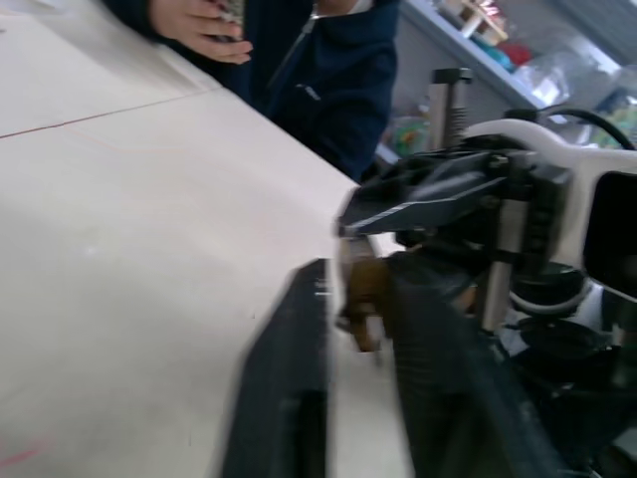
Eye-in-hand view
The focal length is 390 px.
Prompt: how far is the surface at x=359, y=105 from the surface at x=512, y=69 in real life
(in m) Reply in plain English.
Response: Best guess: 0.632 m.

Prompt: Camera distance of the surface at x=311, y=16 in m? Reply in plain English.
Response: 0.716 m or so.

Prompt: Figure out whether the surface at x=491, y=154 or the surface at x=359, y=105 is nearer the camera. Reply in plain English.
Response: It looks like the surface at x=491, y=154 is nearer.

Prompt: Tell me how far it is between the surface at x=377, y=96 and the surface at x=451, y=188. (in m) Reply in plain English.
Response: Somewhere around 0.751 m.

Prompt: What's the distance between the surface at x=311, y=16 and the surface at x=491, y=154 in m? Reply in plain English.
Response: Looks like 0.698 m.

